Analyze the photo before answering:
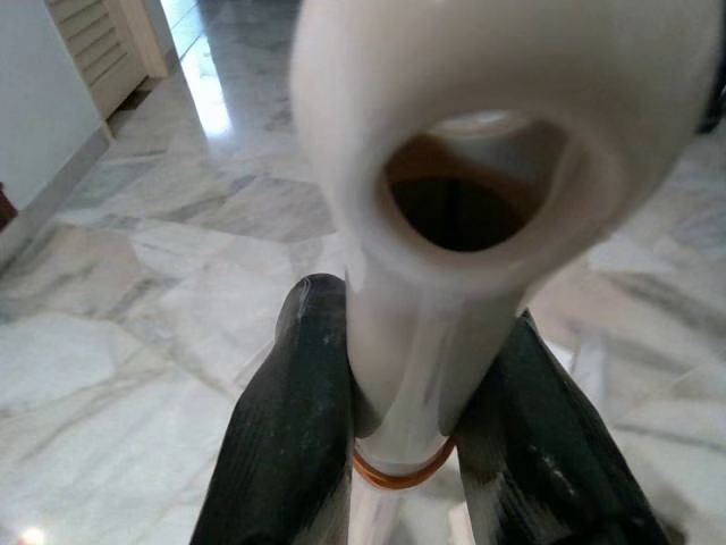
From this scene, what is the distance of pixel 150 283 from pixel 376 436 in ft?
4.053

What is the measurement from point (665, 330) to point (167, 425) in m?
1.033

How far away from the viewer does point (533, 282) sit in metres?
0.064

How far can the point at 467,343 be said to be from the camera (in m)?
0.061

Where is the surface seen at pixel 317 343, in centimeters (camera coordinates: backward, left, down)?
(-7.1, 0.8, 1.1)

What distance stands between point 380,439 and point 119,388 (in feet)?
3.400

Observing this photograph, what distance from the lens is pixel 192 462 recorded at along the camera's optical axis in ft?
2.748

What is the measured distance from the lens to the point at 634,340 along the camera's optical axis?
3.163 ft

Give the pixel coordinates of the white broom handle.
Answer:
(454, 217)

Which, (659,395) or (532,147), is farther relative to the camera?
(659,395)

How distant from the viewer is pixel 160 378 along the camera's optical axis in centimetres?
96.8

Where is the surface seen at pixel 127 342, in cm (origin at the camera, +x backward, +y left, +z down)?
(-104.4, 54.0, 16.1)

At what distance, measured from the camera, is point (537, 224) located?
0.064 m

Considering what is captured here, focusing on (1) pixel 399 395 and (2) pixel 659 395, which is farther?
(2) pixel 659 395

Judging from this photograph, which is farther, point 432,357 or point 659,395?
point 659,395

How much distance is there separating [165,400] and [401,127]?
39.45 inches

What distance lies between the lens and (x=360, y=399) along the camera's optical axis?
0.073 m

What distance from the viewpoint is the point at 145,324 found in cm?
108.2
